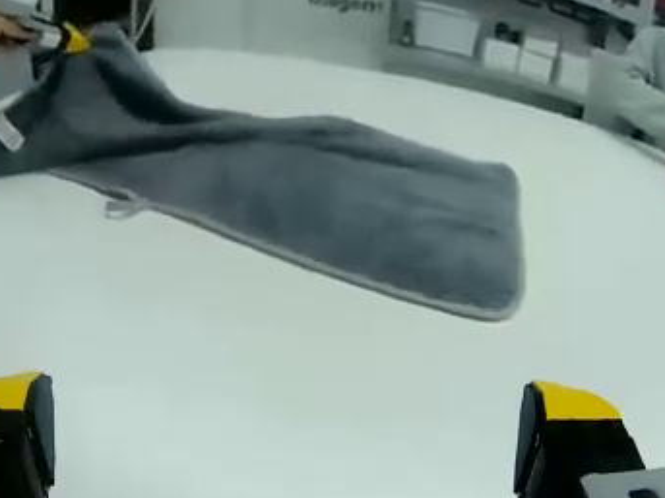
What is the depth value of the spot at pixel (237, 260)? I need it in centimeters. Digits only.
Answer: 32.9
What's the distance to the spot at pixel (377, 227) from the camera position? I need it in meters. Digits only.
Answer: 0.388
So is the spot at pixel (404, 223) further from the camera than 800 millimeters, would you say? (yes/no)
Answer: No
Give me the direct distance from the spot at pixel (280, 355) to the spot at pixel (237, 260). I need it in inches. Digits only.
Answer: 4.1
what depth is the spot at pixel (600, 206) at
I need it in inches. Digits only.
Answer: 20.9
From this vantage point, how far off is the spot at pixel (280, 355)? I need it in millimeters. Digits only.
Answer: 257
